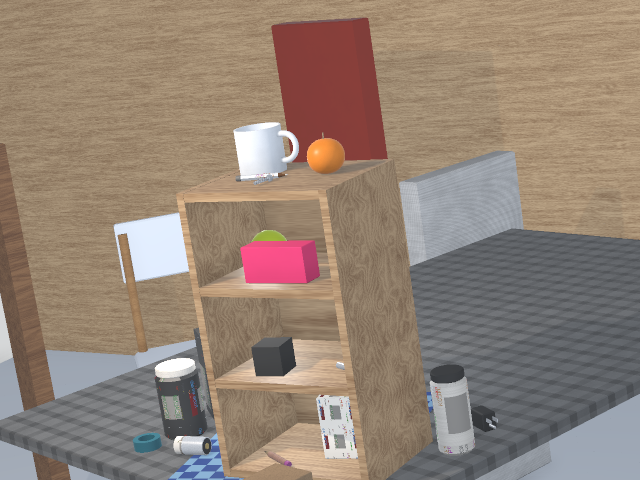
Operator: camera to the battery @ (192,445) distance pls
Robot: It's roughly 2.67 meters from the lens.
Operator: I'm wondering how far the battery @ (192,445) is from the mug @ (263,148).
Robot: approx 0.57 meters
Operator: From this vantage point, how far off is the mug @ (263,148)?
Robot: That's 2.48 meters.
